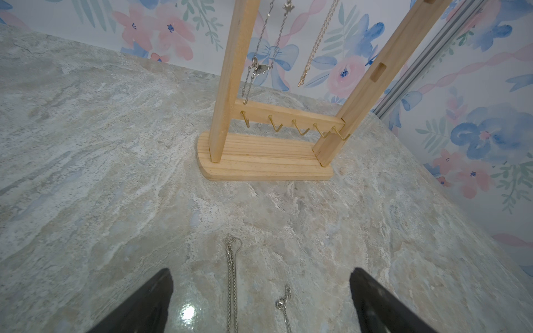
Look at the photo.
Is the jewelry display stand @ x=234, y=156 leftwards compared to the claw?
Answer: yep
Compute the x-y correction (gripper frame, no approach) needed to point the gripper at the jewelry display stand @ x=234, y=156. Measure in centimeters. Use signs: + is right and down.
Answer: (-4.4, 2.6)
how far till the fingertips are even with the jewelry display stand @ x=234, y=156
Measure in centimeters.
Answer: 20.4
